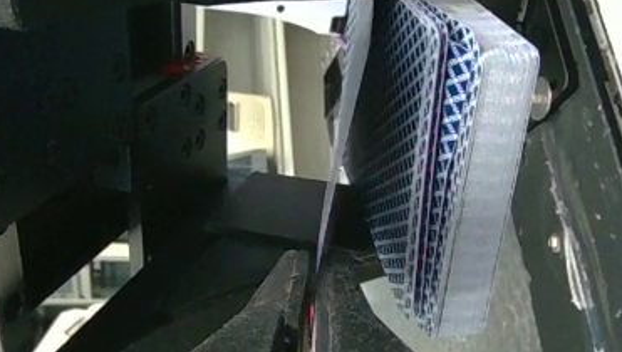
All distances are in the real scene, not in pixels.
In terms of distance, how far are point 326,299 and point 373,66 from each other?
83 millimetres

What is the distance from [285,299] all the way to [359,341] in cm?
2.2

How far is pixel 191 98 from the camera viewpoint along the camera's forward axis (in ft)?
0.64

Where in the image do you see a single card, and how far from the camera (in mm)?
(322, 217), 198 mm

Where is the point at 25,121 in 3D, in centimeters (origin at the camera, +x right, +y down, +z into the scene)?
(-5.2, -1.0, 13.6)

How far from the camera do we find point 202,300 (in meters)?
0.17

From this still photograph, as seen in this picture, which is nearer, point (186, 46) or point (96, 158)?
point (96, 158)

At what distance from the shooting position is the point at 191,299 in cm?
16.8

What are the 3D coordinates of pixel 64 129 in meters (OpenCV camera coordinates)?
(-0.049, -0.009, 0.146)

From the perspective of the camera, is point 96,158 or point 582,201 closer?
point 96,158

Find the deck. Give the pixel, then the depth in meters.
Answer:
(445,166), 0.137 meters

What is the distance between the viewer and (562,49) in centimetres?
47.8

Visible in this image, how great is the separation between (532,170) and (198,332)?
40.2 cm

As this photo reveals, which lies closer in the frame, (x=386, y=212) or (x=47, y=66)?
(x=47, y=66)

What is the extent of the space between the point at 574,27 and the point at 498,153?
0.38 meters

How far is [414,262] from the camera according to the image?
5.96 inches

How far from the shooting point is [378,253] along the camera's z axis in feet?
0.58

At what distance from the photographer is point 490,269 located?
144 millimetres

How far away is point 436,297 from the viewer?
14.6 centimetres
